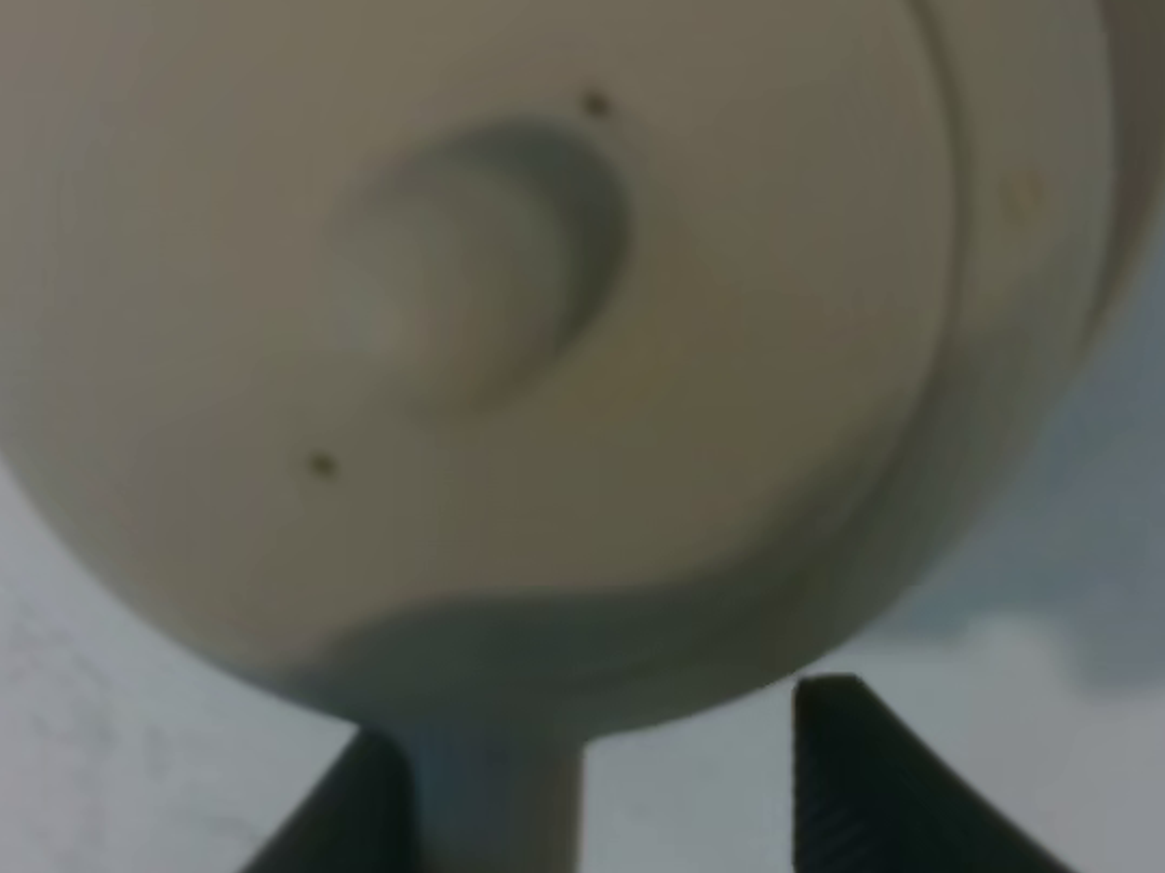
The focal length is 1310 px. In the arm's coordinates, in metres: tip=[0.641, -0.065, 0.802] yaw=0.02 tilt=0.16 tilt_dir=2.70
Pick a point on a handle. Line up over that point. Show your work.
Handle: pixel (493, 826)
Spot straight below the gripper: (585, 742)
Gap right in the picture ~ -0.006 m
Gap up in the picture ~ 0.001 m
Picture right, in the arm's axes = (cos(yaw), sin(yaw)) = (cos(0.02), sin(0.02)) = (1.000, 0.020)
Picture up, in the arm's axes = (-sin(yaw), cos(yaw)) = (-0.020, 1.000)
Move = gap right * picture right + gap up * picture up = -0.006 * (1.000, 0.020) + 0.001 * (-0.020, 1.000) = (-0.006, 0.001) m
New position = tip + move = (0.641, -0.065) + (-0.006, 0.001) = (0.635, -0.064) m
Length of the move = sqrt((-0.006)**2 + 0.001**2) = 0.006 m
Already lined up (within 0.02 m)? 0.006 < 0.02, so yes
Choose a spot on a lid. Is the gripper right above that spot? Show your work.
Lid: pixel (470, 307)
Spot straight below the gripper: (585, 742)
Gap right in the picture ~ -0.008 m
Gap up in the picture ~ 0.043 m
Picture right, in the arm's axes = (cos(yaw), sin(yaw)) = (cos(0.02), sin(0.02)) = (1.000, 0.020)
Picture up, in the arm's axes = (-sin(yaw), cos(yaw)) = (-0.020, 1.000)
Move = gap right * picture right + gap up * picture up = -0.008 * (1.000, 0.020) + 0.043 * (-0.020, 1.000) = (-0.009, 0.043) m
New position = tip + move = (0.641, -0.065) + (-0.009, 0.043) = (0.632, -0.022) m
Length of the move = sqrt((-0.009)**2 + 0.043**2) = 0.044 m
Lined up (within 0.02 m)? 0.044 >= 0.02, so no
